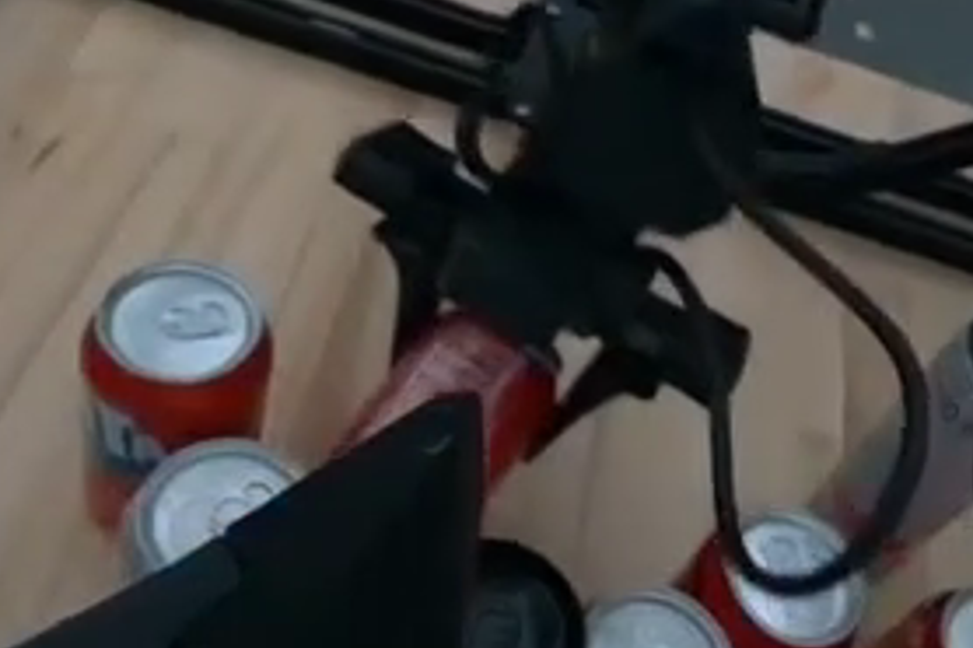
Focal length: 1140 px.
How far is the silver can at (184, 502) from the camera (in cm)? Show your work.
Real span: about 5.0 cm
Opposite edges: (123, 539), (267, 453)
Span in pixels = sqrt((267 - 123)^2 + (539 - 453)^2) = 168 px
Distance from the camera = focal length * real span / span in pixels = 1140 * 5.0 / 168 = 33.9 cm
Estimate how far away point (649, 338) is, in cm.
42.8
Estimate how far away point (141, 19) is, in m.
0.654
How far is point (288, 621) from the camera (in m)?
0.063
